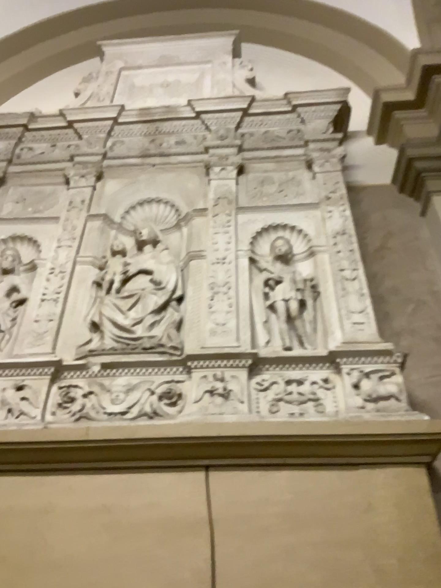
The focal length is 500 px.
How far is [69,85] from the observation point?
350 cm

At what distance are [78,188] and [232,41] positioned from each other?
5.53 ft

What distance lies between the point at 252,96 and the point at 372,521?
2446mm

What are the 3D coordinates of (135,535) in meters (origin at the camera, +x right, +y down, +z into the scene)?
(-0.27, 0.76, 1.56)

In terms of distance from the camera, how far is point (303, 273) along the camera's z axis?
229 centimetres

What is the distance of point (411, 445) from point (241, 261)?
110 centimetres

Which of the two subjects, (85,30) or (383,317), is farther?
(85,30)

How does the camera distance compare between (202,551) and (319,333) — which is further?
(319,333)

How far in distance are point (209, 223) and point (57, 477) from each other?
4.55ft

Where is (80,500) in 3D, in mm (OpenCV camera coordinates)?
(-466, 688, 1640)

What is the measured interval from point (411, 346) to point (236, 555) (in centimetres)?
118

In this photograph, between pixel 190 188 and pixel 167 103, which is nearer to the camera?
pixel 190 188

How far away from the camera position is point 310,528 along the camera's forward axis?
1537 millimetres

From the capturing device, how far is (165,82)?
3287mm

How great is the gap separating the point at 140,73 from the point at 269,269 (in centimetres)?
194

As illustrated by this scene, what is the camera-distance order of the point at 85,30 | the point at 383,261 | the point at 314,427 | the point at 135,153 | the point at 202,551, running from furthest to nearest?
1. the point at 85,30
2. the point at 135,153
3. the point at 383,261
4. the point at 314,427
5. the point at 202,551

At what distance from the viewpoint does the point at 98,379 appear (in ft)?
6.41

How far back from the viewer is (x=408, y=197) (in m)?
2.73

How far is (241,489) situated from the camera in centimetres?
162

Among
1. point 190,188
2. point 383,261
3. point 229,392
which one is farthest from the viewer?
point 190,188

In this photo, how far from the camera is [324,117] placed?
2.91 meters

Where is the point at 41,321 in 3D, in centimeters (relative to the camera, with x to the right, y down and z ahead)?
(-79, 13, 219)

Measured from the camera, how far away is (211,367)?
1938 mm
